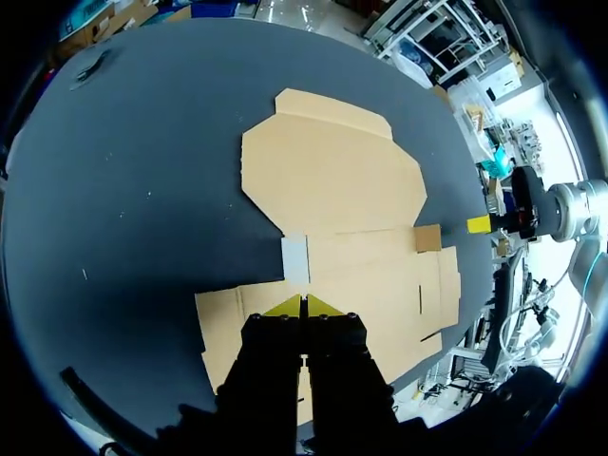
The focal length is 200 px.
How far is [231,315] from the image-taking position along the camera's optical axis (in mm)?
140

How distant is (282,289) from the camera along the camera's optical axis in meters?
0.169

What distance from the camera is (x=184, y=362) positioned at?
12.0cm

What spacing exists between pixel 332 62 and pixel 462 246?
1.425ft

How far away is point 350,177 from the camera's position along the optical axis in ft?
0.726

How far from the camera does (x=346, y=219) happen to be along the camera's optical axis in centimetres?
20.8

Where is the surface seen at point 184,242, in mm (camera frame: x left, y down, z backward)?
(100, 16, -144)

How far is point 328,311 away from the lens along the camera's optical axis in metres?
0.091

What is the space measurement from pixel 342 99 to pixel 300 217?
7.65 inches

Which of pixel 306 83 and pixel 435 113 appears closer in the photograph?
pixel 306 83

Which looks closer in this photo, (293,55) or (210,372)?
(210,372)

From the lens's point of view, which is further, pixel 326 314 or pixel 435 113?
pixel 435 113

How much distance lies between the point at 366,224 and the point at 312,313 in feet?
0.496

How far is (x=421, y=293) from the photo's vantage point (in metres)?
0.240

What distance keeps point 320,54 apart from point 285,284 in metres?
0.367

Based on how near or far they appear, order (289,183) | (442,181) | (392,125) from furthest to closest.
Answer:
(442,181), (392,125), (289,183)

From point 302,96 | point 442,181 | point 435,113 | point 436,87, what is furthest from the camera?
point 436,87

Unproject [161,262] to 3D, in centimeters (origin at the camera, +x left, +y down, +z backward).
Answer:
(11.9, 3.3, -13.3)

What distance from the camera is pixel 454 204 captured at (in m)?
0.331

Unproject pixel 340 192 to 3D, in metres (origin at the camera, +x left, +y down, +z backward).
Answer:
(-0.037, -0.033, -0.212)

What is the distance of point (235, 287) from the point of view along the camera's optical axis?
6.07 inches

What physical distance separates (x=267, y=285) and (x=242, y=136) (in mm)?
143

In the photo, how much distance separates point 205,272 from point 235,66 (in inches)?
9.79
